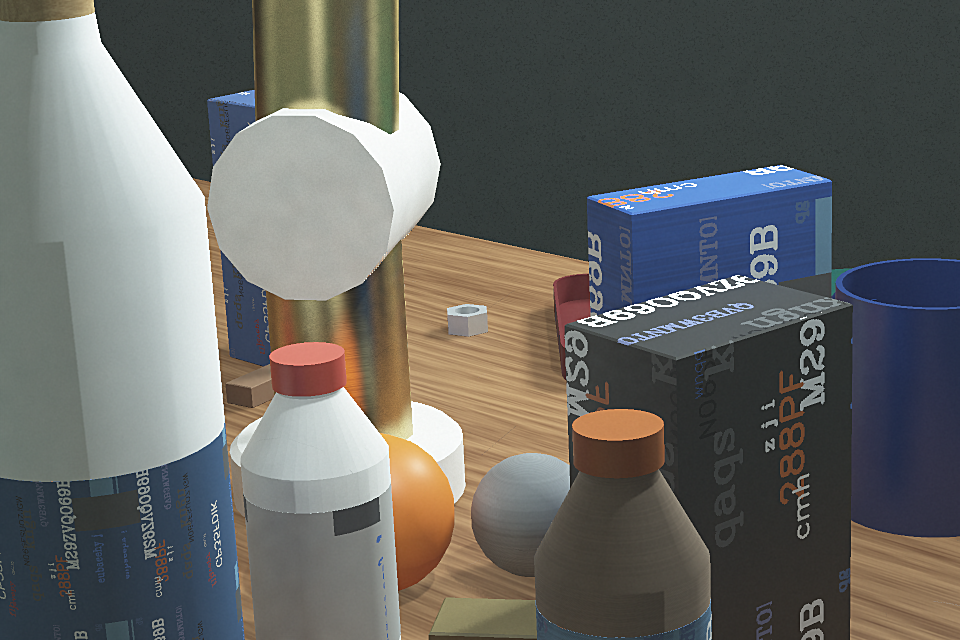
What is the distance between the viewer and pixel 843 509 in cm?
76.6

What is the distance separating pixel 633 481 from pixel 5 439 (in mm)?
200

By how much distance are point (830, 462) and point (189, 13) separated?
110.72 inches

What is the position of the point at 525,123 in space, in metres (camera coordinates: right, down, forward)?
(0.082, -0.354, 3.513)

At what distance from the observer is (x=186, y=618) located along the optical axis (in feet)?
2.102

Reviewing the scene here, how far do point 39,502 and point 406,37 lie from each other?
2.897 m

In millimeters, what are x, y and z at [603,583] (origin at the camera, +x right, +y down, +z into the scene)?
(40, 85, 627)

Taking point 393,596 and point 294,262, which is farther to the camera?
point 294,262

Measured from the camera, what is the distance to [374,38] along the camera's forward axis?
0.912m

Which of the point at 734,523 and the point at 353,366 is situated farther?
the point at 353,366

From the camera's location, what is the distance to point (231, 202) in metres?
0.918

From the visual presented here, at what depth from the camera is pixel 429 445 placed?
3.189 ft

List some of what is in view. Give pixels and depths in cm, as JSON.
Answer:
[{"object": "nut", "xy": [467, 320], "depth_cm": 125.7}]

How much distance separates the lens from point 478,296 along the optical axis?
1.350m

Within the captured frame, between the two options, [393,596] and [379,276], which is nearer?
[393,596]

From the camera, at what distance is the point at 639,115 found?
11.547 feet

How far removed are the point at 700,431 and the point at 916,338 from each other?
226mm

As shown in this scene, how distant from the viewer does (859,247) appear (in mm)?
3611
